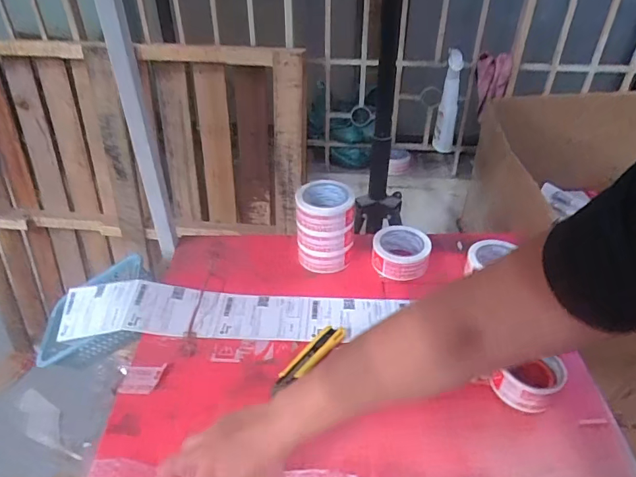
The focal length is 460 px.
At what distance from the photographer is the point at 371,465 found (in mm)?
588

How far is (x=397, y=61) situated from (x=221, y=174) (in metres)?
0.63

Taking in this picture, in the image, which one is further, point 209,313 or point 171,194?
point 171,194

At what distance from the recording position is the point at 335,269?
2.875ft

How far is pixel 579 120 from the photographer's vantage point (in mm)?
1293

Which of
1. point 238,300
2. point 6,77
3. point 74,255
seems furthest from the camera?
point 74,255

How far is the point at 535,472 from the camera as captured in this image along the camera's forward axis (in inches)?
22.76

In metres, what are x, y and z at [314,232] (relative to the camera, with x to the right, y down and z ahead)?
(-0.007, -0.010, 0.825)

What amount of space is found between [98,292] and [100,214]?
762mm

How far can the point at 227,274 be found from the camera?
0.89m

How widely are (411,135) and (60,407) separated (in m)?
1.48

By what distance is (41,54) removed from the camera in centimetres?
125.4

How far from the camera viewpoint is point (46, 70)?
126.1 centimetres

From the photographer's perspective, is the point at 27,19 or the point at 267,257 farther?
the point at 27,19

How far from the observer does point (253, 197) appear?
1422 mm

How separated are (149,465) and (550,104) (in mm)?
1289

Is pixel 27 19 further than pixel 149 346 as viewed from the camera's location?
Yes

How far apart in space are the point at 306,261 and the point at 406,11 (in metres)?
0.90

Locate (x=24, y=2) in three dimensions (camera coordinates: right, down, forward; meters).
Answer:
(-0.742, -0.597, 1.166)

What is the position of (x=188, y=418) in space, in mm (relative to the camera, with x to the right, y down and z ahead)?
(-180, 250, 641)

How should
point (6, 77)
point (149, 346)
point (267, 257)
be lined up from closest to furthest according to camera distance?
1. point (149, 346)
2. point (267, 257)
3. point (6, 77)

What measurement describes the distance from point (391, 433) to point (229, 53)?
97.7cm

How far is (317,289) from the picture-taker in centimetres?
87.8
